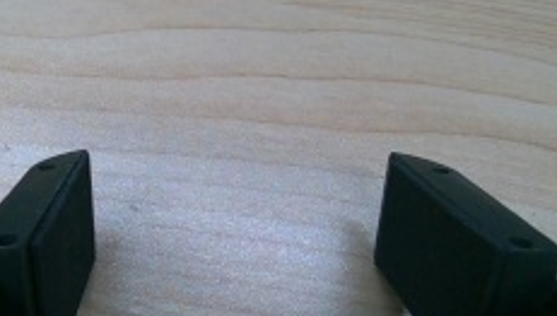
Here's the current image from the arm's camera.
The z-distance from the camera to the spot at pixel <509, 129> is 0.13 metres.
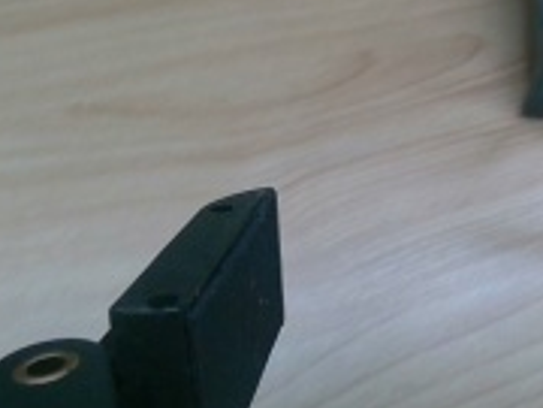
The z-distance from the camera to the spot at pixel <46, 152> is 0.22 metres.
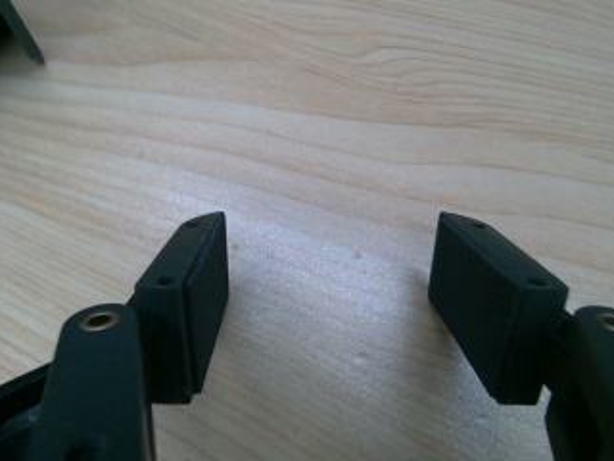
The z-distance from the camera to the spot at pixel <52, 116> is 0.14 metres.
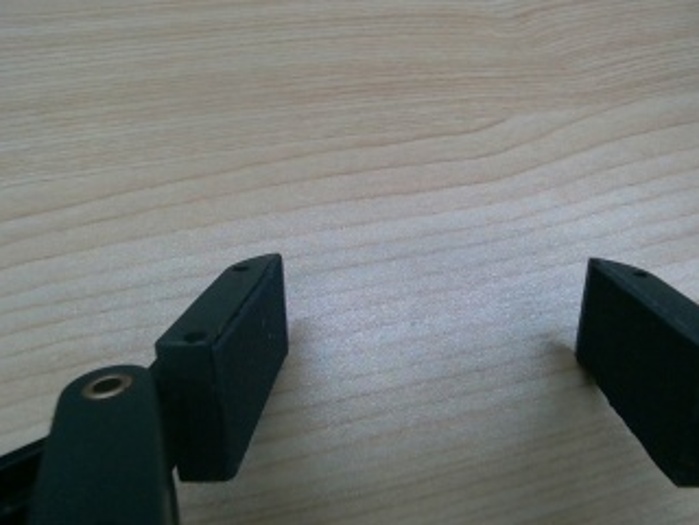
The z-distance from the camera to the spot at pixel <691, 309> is 0.07 metres.
